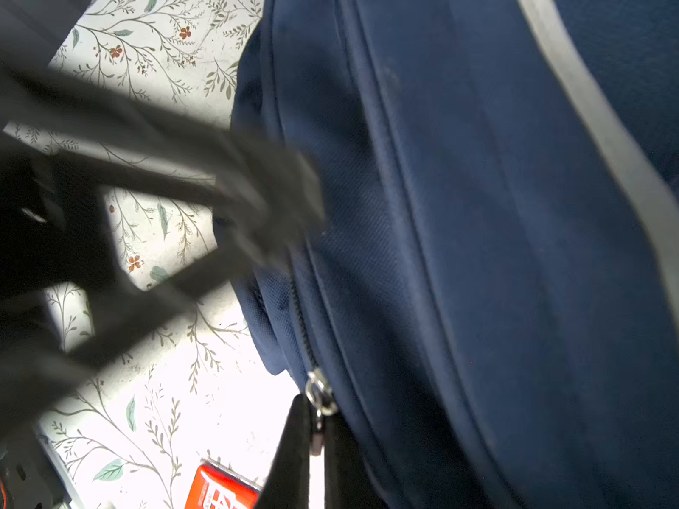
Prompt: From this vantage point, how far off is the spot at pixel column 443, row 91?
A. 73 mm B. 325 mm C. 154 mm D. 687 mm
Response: A. 73 mm

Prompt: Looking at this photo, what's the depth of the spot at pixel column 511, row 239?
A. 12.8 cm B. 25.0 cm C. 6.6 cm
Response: C. 6.6 cm

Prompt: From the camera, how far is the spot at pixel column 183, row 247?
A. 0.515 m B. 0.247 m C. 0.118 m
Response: B. 0.247 m

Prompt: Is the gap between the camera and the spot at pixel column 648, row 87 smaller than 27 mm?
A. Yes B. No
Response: B. No

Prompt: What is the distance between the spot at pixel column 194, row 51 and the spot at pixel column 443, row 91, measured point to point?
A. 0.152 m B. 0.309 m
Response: B. 0.309 m

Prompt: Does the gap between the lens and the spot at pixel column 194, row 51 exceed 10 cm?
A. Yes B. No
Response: A. Yes

